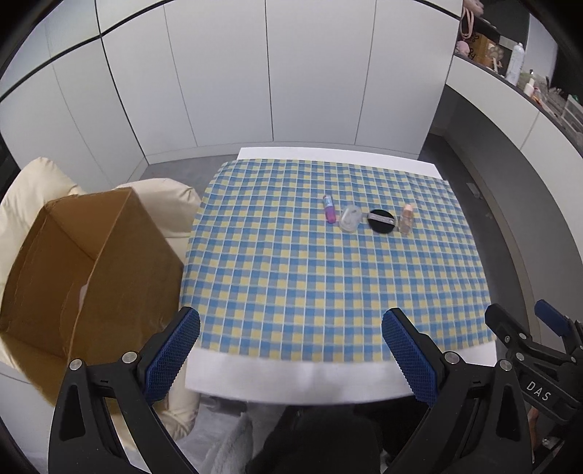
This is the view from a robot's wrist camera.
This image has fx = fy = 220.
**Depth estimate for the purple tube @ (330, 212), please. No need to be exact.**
40 cm

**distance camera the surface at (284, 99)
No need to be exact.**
95 cm

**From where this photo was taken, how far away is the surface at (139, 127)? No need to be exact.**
102 cm

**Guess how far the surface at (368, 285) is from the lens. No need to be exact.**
34 cm

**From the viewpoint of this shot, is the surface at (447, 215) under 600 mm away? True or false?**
true

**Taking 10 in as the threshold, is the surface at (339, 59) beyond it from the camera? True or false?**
true

